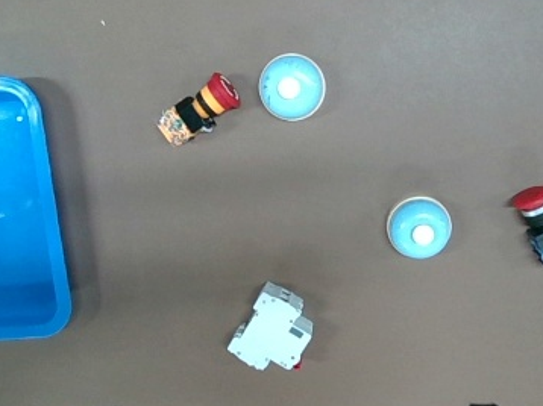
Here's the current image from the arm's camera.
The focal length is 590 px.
**How far is the spot at pixel <18, 284> from me, looking through this camera? A rough figure will do.**
About 0.65 m

**How far is the spot at pixel <393, 62> from me, looking through this camera? A rough figure will do.**
About 0.56 m

**How far is the spot at pixel <8, 84> from me, looking through this camera? A rough figure will do.**
About 0.58 m

